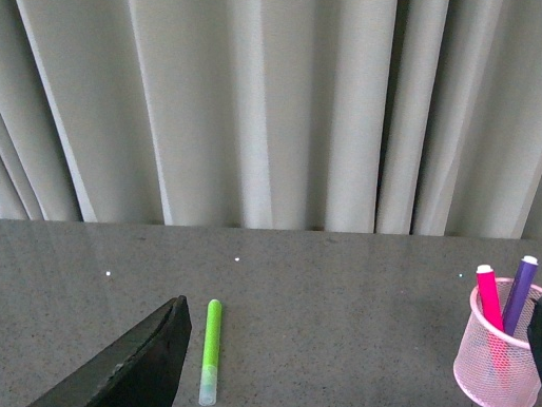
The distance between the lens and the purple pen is 38.1 cm.
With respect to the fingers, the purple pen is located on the right.
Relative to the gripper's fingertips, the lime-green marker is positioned 11.7 cm left, 25.3 cm down and 22.8 cm forward.
